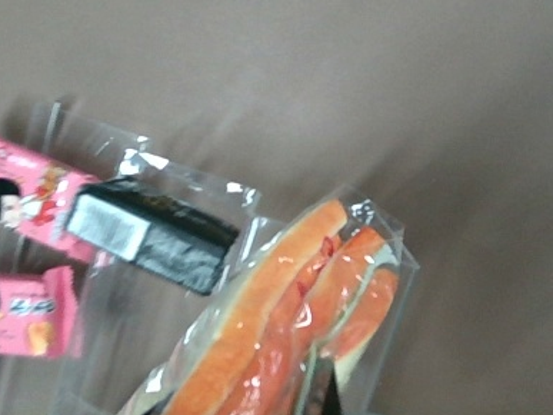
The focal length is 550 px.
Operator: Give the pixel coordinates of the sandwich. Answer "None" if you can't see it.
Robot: (280, 339)
